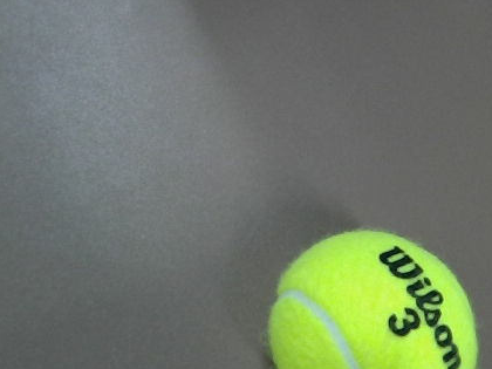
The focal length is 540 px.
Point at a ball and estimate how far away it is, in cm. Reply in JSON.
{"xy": [375, 341], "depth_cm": 16.0}
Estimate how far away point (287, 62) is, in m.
0.262
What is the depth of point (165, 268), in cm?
21.7
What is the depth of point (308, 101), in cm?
25.6
